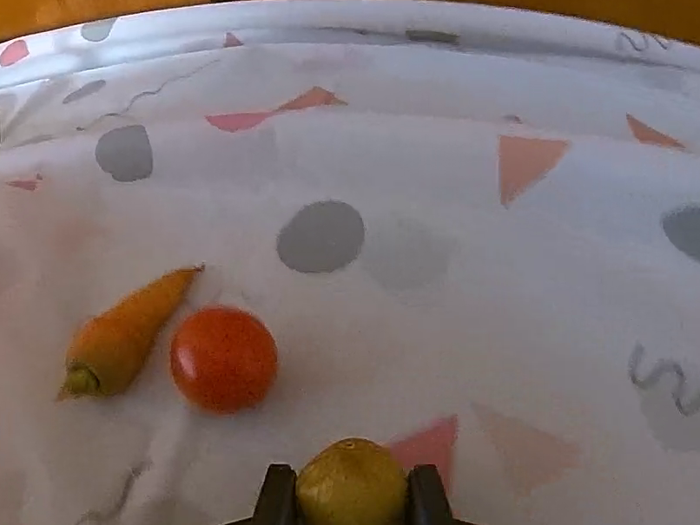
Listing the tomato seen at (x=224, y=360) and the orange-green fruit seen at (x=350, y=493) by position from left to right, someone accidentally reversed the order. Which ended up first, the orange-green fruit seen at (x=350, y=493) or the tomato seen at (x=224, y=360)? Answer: The orange-green fruit.
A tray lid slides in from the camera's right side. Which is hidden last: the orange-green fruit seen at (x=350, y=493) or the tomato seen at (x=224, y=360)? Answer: The tomato.
